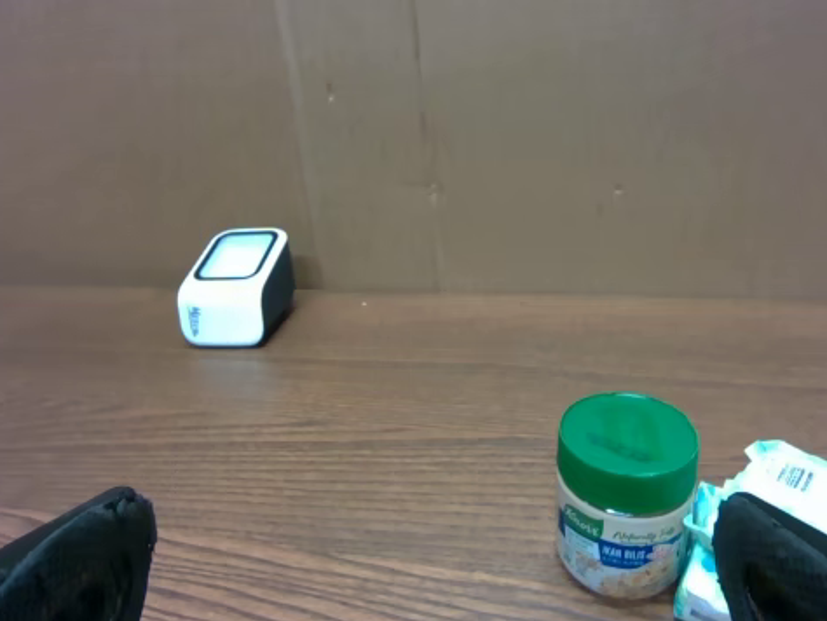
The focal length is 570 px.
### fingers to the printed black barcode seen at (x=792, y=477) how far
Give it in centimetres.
Around 24.1cm, I'd say.

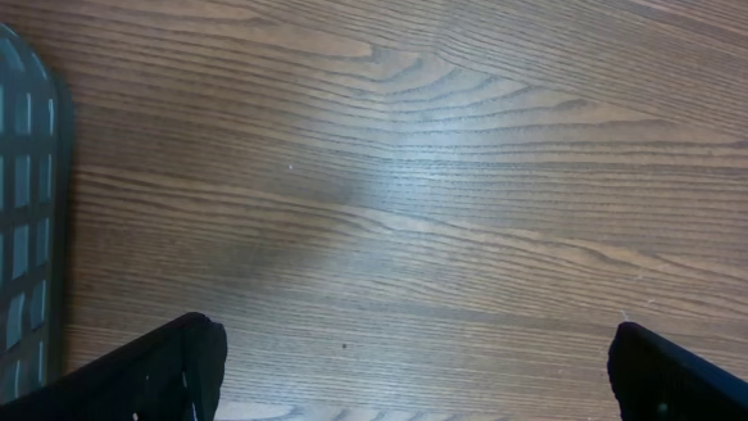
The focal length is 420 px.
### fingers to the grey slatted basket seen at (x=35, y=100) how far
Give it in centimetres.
Around 25.2cm, I'd say.

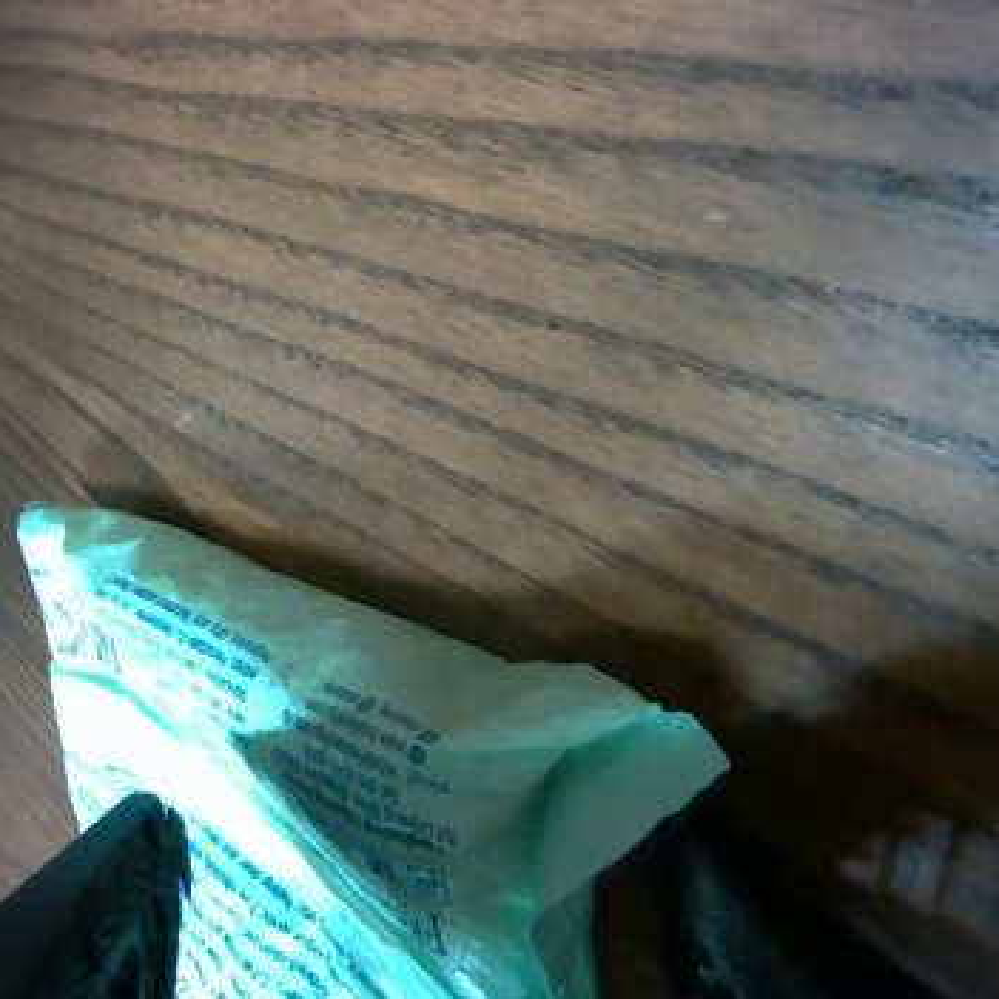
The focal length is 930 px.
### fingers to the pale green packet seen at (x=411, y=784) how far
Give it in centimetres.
Around 1.0cm, I'd say.

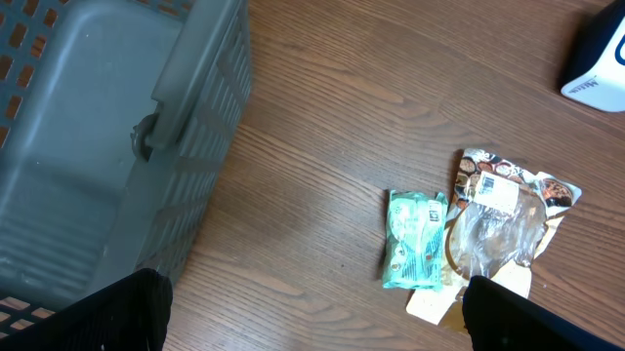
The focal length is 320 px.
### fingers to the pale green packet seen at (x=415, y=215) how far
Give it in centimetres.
Around 31.9cm, I'd say.

